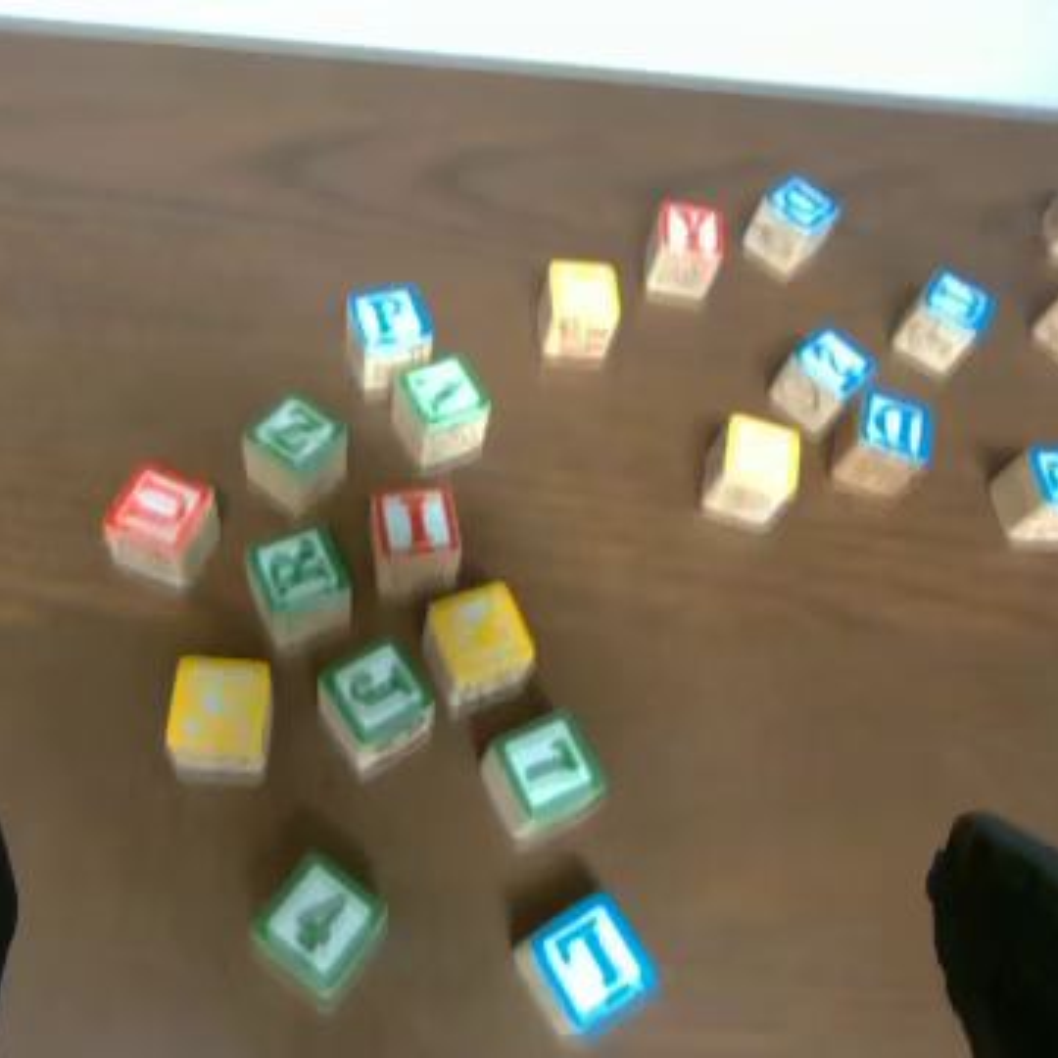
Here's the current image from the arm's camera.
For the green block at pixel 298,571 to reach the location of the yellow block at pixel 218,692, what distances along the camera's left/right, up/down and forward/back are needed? Left 2.2 cm, then down 3.9 cm, then back 2.4 cm.
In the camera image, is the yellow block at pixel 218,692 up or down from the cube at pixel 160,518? Down.
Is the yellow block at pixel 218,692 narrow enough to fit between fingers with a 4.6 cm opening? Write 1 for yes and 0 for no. 1
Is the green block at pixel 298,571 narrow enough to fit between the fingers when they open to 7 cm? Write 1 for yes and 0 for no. 1
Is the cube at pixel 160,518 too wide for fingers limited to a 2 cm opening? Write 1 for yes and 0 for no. 1
